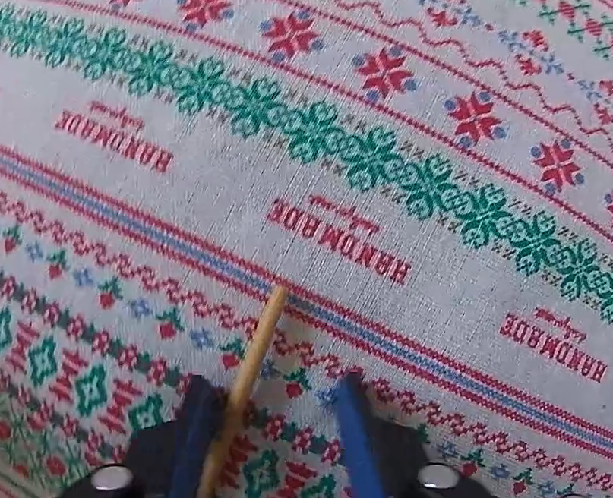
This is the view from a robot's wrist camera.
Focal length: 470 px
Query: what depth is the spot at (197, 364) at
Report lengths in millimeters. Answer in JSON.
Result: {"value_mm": 120}
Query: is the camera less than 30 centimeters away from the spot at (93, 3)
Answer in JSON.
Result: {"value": true}
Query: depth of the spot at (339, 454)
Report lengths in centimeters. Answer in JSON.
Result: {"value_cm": 11.9}
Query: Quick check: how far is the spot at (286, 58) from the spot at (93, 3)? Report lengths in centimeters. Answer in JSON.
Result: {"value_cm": 7.0}
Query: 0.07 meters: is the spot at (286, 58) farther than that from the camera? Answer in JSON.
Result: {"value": true}
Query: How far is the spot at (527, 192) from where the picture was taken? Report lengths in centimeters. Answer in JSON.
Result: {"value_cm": 12.4}
